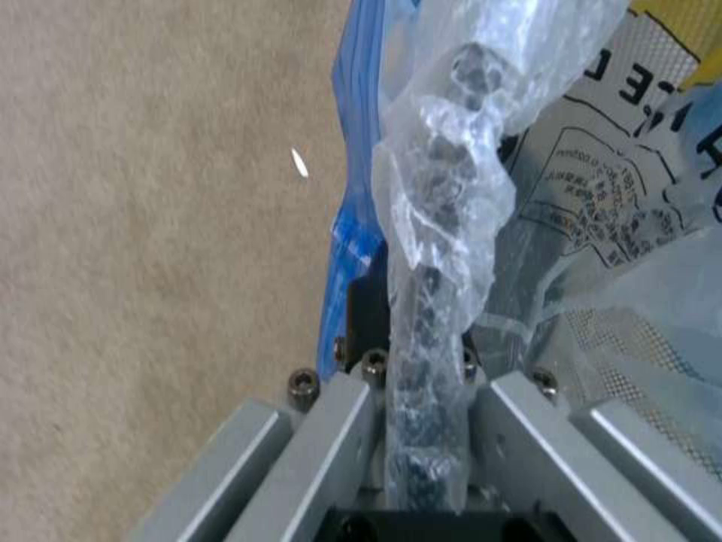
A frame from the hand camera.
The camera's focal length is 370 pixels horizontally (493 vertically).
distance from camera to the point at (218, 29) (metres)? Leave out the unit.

0.431

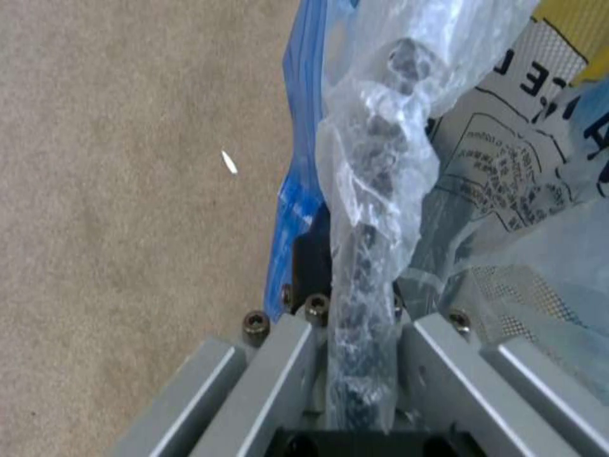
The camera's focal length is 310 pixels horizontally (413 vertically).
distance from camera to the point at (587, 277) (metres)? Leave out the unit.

0.211

